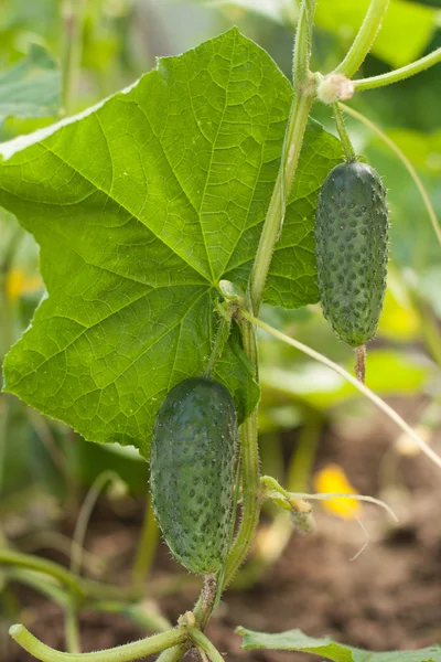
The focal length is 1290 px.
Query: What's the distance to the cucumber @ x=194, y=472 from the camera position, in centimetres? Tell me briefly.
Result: In this image, the depth of the cucumber @ x=194, y=472 is roughly 57.3cm.
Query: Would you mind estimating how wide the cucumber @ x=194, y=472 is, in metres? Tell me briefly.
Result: To grasp the cucumber @ x=194, y=472, the gripper must open about 0.038m.
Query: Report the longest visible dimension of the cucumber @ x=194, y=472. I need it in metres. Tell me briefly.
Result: Tip to tip, the cucumber @ x=194, y=472 measures about 0.088m.
